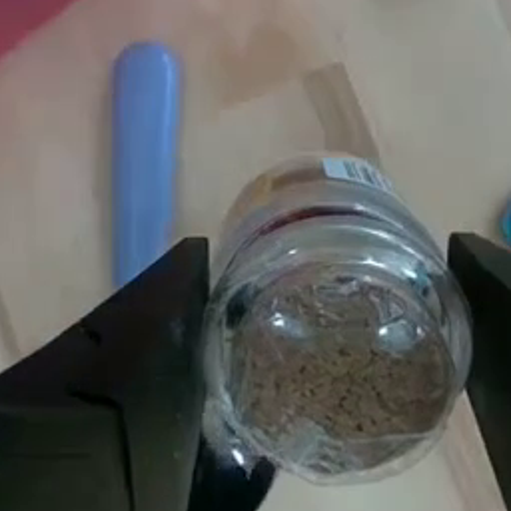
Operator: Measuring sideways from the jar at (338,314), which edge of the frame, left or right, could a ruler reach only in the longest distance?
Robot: left
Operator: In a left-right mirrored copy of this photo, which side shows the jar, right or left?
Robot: left
